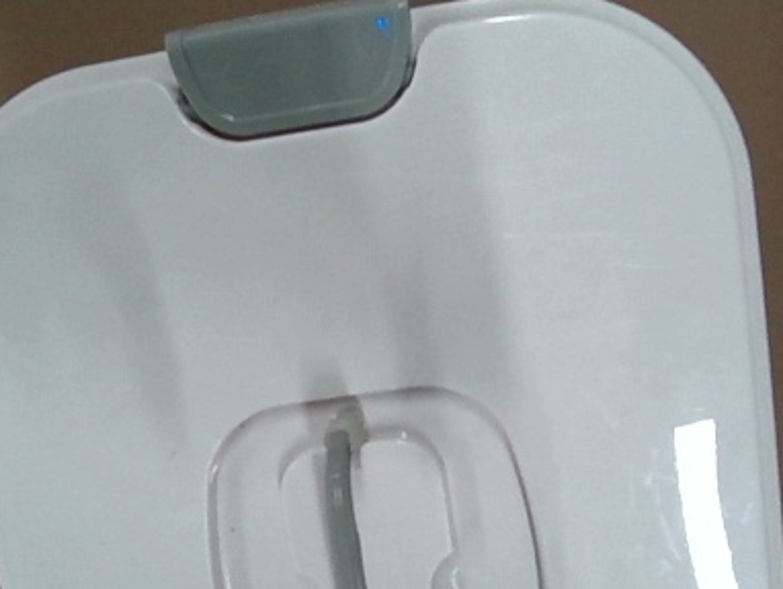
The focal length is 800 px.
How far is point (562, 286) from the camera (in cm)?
21.6
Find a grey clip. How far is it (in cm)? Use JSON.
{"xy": [335, 62], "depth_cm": 20.4}
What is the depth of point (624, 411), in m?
0.222
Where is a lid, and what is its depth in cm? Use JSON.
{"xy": [357, 395], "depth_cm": 22.6}
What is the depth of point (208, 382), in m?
0.227
